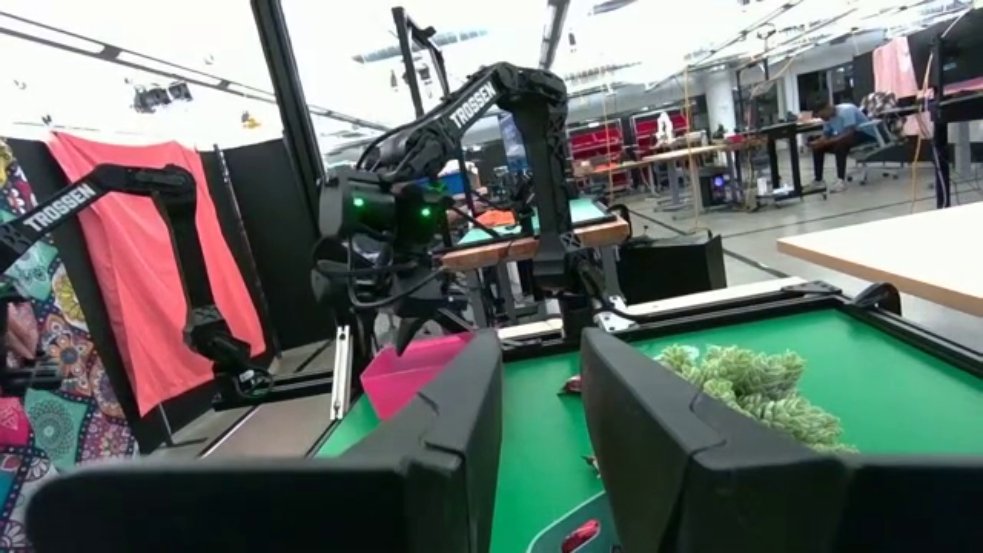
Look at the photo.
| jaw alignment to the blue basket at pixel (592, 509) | 0.058m to the right, 0.212m down |
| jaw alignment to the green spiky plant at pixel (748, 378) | 0.150m to the right, 0.114m down |
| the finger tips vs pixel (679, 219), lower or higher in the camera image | lower |
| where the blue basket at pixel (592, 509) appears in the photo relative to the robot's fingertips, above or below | below |
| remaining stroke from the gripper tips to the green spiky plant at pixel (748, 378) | 0.170m |
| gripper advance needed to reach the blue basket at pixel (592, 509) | 0.164m |
